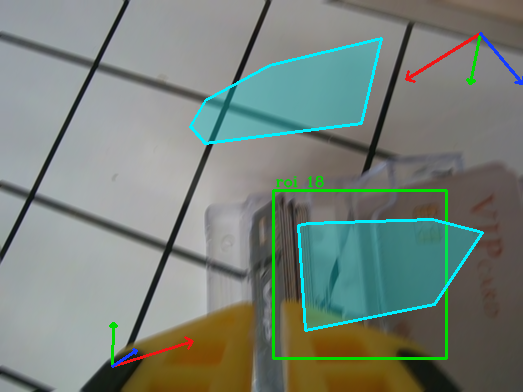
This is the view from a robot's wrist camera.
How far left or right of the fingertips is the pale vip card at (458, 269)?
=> 52mm to the right
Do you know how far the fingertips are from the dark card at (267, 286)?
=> 38mm
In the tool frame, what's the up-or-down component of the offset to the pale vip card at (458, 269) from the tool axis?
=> 16mm up
